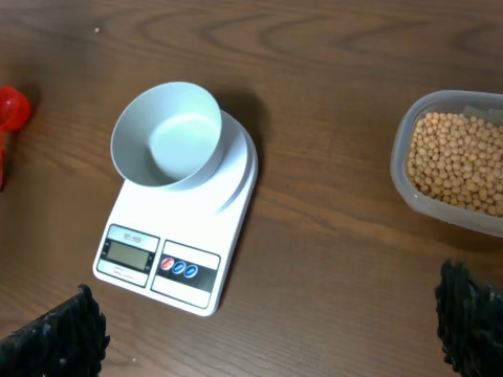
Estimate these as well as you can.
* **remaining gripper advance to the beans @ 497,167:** 20 centimeters
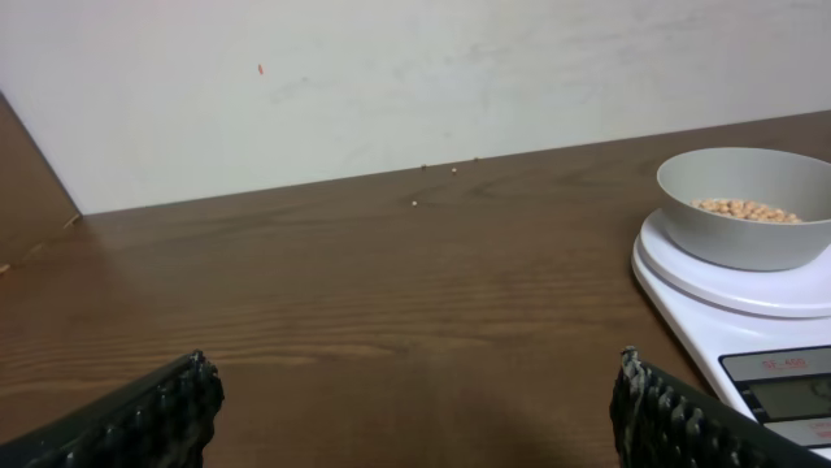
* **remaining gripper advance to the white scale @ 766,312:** 14 centimeters
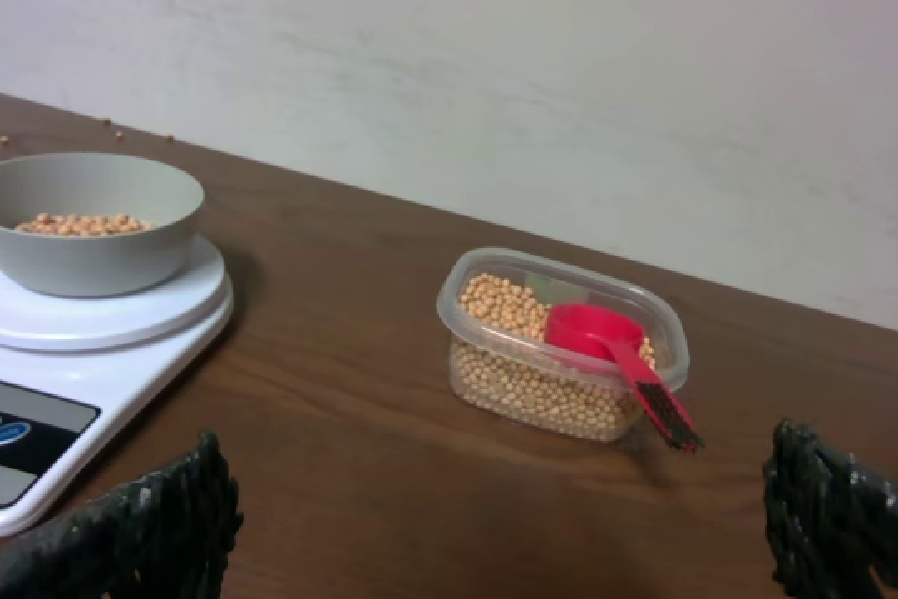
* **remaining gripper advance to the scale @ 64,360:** 17 centimeters
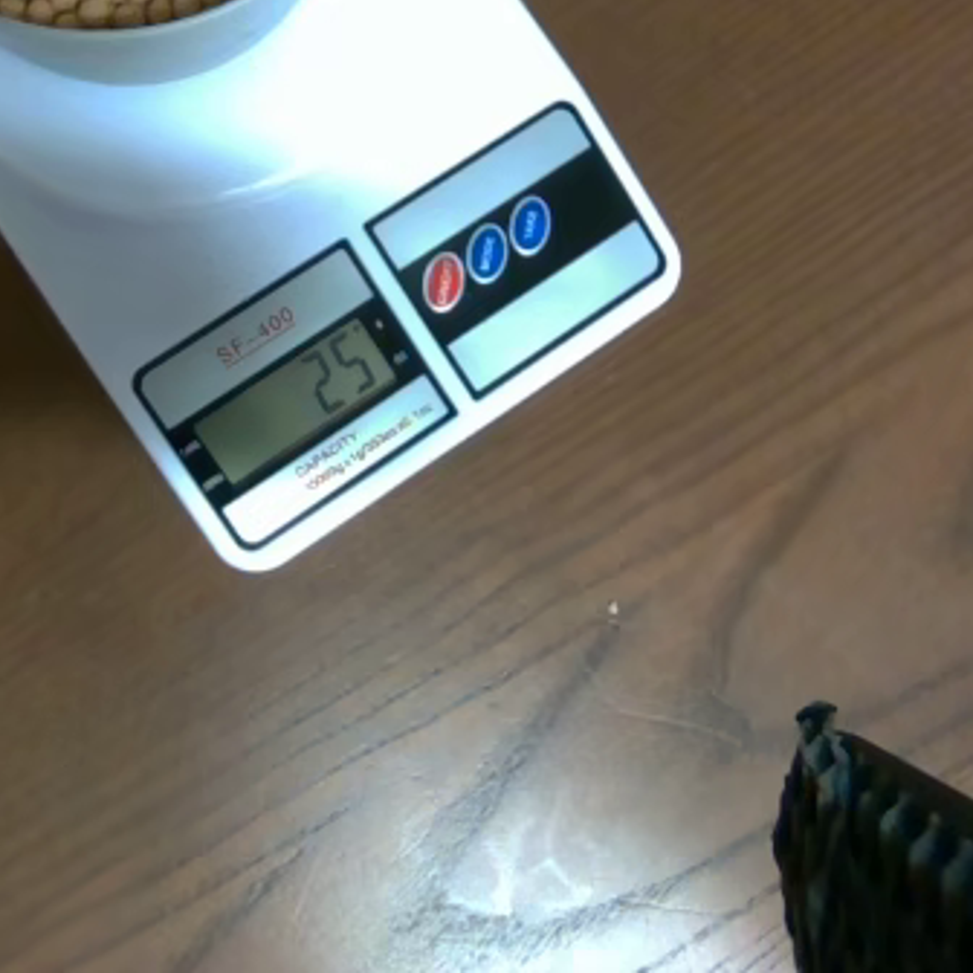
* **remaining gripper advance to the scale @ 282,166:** 17 centimeters
